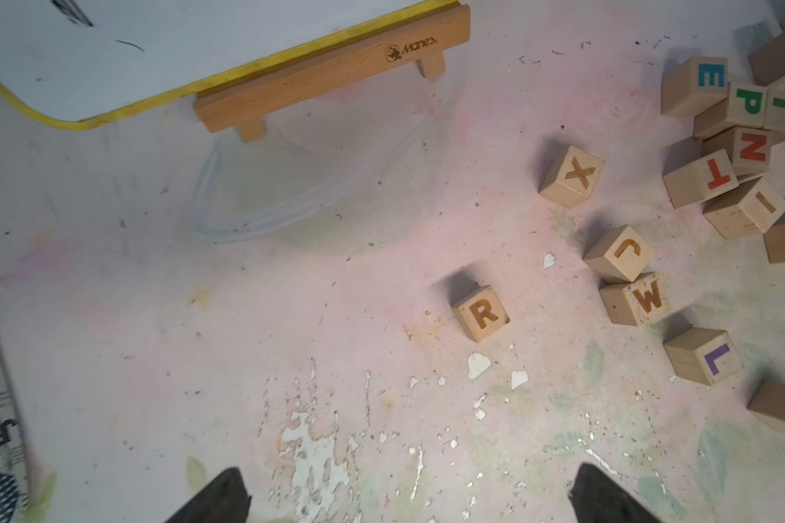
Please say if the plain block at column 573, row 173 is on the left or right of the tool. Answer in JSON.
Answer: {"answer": "right"}
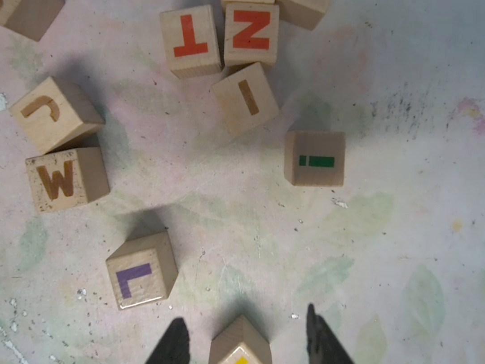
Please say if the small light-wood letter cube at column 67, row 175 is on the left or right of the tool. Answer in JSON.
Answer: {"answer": "left"}
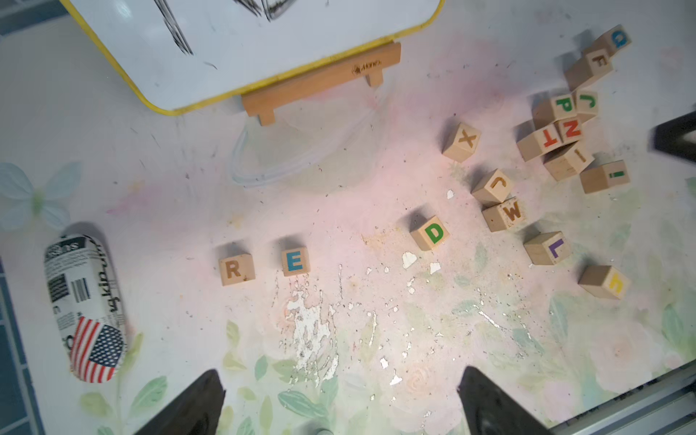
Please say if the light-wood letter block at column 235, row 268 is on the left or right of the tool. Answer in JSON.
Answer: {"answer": "left"}
